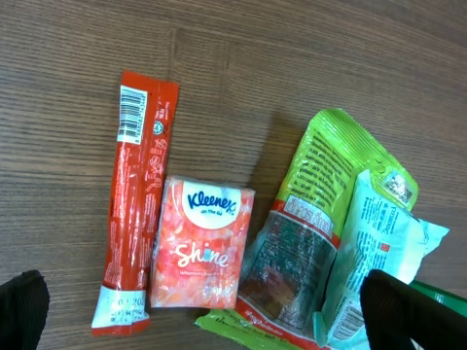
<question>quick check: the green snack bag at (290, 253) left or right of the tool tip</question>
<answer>right</answer>
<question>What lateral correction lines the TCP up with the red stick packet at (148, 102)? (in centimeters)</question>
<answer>3.4 cm left</answer>
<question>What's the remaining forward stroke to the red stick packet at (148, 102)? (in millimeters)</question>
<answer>115 mm</answer>
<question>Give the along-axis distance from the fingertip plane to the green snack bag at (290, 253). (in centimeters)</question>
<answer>9.3 cm</answer>
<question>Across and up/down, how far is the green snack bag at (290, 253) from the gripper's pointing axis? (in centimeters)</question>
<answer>5.6 cm right, then 6.4 cm down</answer>
